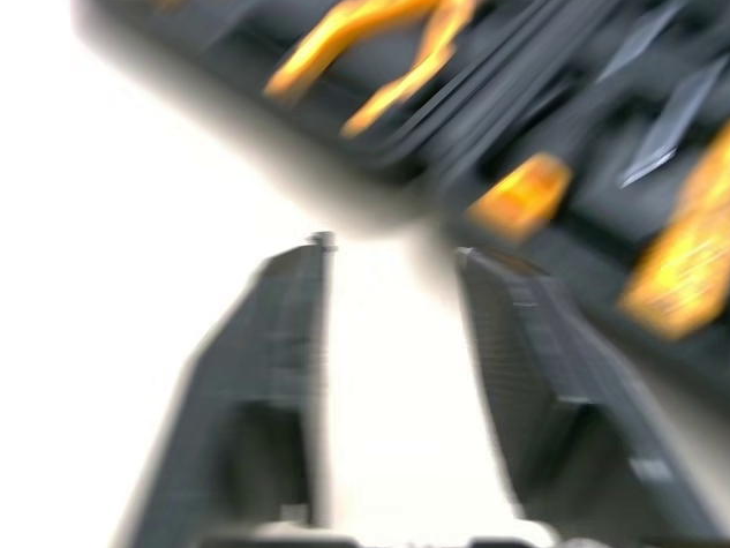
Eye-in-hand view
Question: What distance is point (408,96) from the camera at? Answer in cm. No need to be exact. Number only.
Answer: 18

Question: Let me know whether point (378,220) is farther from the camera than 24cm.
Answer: no

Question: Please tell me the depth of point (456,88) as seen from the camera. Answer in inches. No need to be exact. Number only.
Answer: 7

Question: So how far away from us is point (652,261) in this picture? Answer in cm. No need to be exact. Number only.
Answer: 14

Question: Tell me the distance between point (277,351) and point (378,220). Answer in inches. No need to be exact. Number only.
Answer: 4

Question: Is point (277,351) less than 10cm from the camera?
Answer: yes

